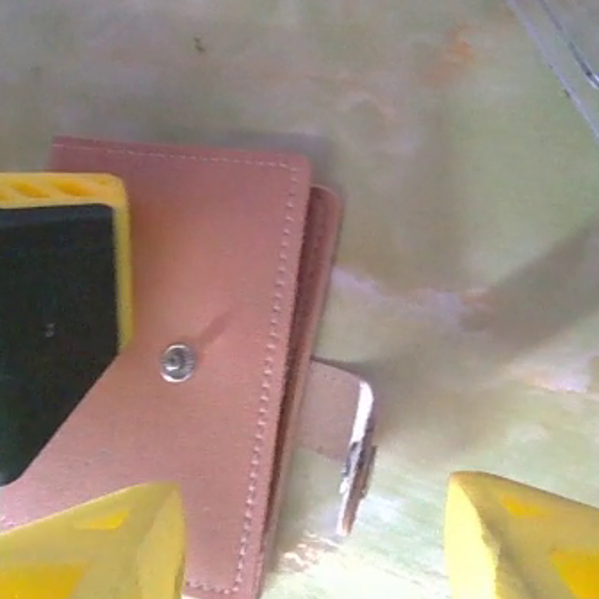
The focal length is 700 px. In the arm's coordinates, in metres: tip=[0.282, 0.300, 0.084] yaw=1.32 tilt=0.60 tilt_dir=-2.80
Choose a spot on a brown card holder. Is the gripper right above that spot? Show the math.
Brown card holder: at (202, 407)
Where the gripper would land: (423, 412)
Error right in the image ≈ -0.054 m
Error up in the image ≈ 0.000 m
Image right, in the arm's axes = (cos(yaw), sin(yaw)) = (cos(1.32), sin(1.32)) = (0.248, 0.969)
Image up, in the arm's axes = (-sin(yaw), cos(yaw)) = (-0.969, 0.248)
Move = error right · image right + error up · image up = -0.054 · (0.248, 0.969) + 0.000 · (-0.969, 0.248) = (-0.013, -0.052) m
Target = tip + move = (0.282, 0.300) + (-0.013, -0.052) = (0.269, 0.248) m
Length of the move = √((-0.013)² + (-0.052)²) = 0.054 m
Lined up (within 0.02 m)? 0.054 ≥ 0.02, so no
